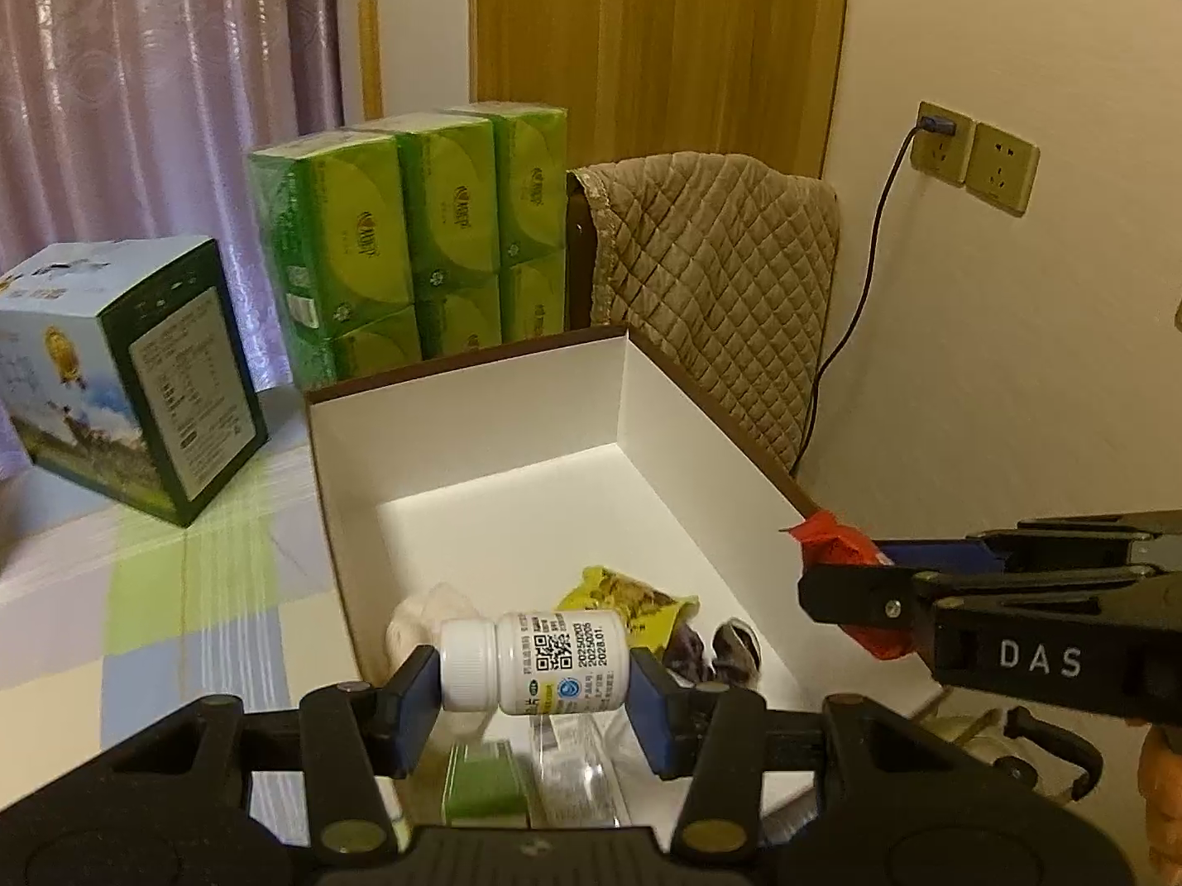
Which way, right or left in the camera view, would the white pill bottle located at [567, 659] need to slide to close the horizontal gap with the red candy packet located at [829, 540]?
right
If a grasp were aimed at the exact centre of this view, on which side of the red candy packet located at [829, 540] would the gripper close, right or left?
left
